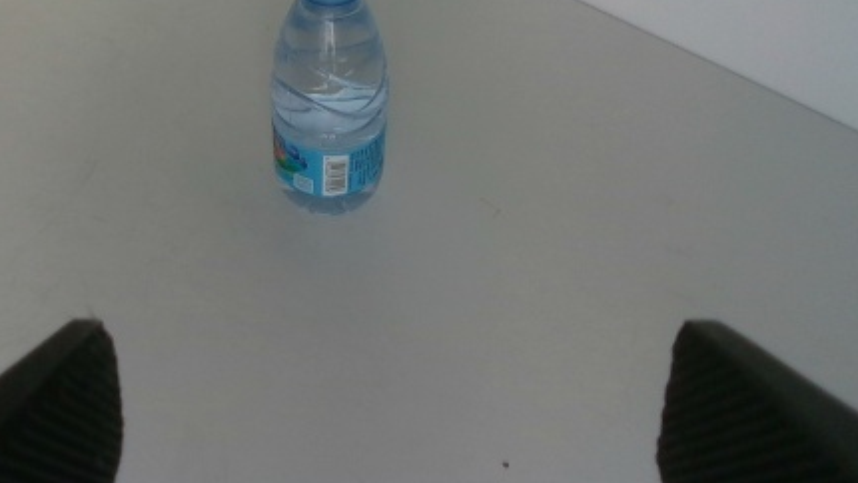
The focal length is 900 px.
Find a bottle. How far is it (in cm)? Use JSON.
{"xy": [330, 80], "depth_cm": 44.7}
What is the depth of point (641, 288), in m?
0.509
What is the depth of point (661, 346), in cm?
48.5
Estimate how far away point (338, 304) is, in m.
0.495
